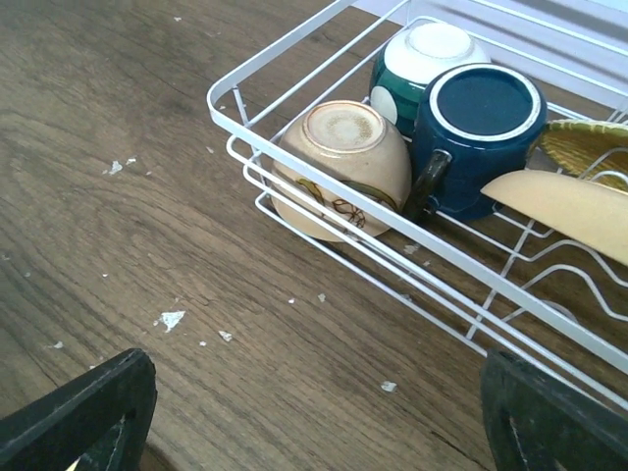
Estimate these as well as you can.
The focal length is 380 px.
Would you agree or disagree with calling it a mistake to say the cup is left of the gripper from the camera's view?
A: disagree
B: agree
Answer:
B
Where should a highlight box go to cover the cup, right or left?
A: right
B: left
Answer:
A
